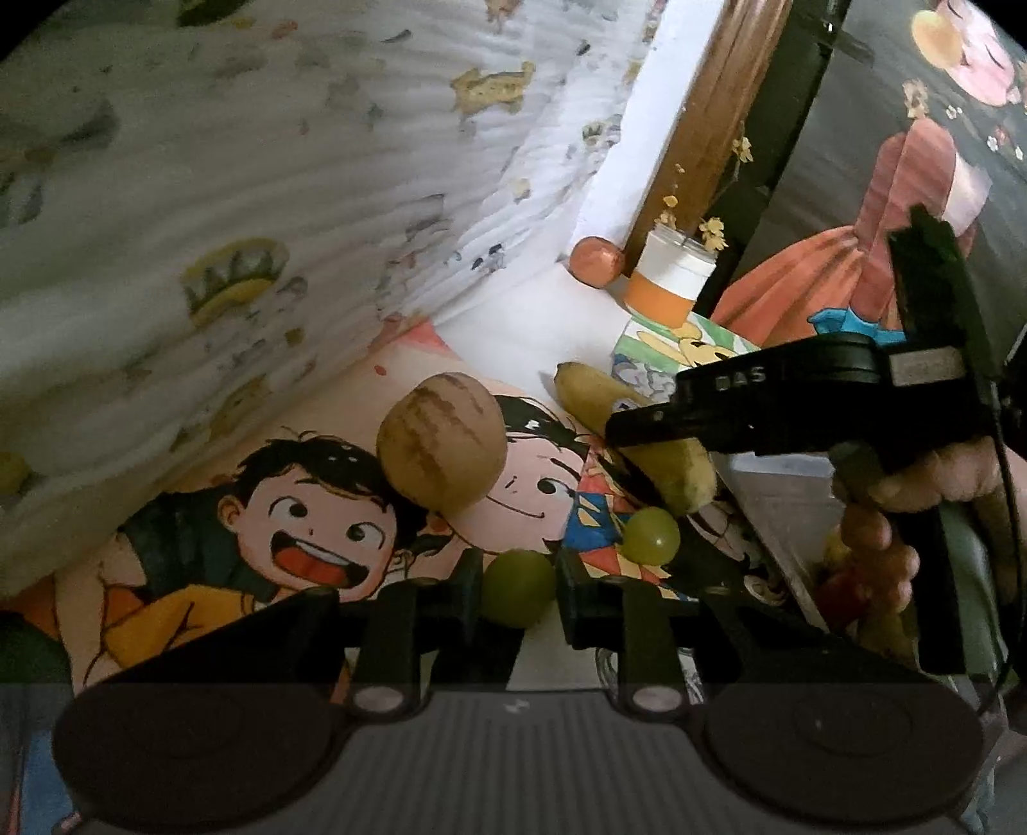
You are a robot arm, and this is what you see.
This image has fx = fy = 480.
In the camera image, the tan round fruit at (443, 436) is present on which side of the green grape at (650, 532): left or right?
Answer: left
Suppose a gap were cut just big enough for the green grape at (650, 532) to drop through. Could the tan round fruit at (443, 436) be dropped through it?
Answer: no
If a vertical line swept across the image from left to right, which would it hit last: the tan round fruit at (443, 436) or the banana at (679, 467)?
Answer: the banana
Held up at the same distance, which would hide a smaller area of the wall behind it, the tan round fruit at (443, 436) or the green grape at (650, 532)?
Answer: the green grape
